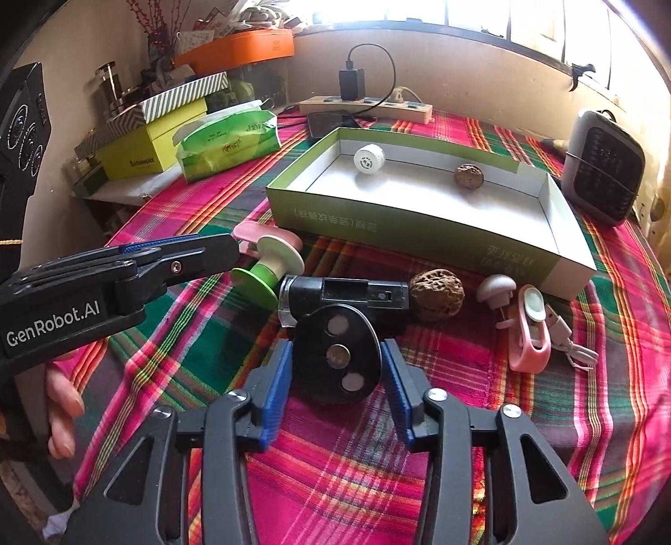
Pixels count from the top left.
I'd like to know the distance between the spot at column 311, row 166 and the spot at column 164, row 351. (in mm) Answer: 193 mm
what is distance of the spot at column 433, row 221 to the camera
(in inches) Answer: 5.4 in
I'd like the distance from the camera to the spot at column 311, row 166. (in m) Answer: 0.220 m
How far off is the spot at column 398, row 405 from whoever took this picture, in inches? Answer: 3.1 in
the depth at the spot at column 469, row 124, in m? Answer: 0.385 m
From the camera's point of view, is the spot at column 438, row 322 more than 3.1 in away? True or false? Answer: True
